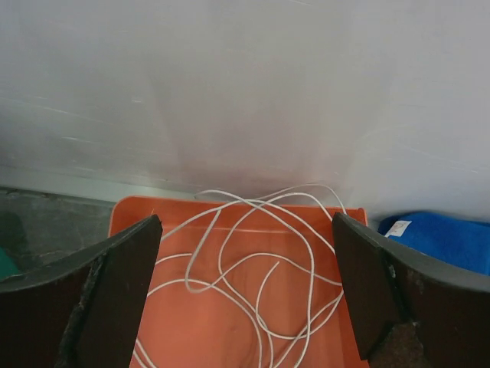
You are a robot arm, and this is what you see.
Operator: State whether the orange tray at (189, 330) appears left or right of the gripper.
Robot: left
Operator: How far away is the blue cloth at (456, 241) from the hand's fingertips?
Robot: 25.1 centimeters
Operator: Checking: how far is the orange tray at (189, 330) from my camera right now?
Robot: 23.7 centimeters
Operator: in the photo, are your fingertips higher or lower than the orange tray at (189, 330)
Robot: higher
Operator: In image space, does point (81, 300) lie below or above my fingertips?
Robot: below
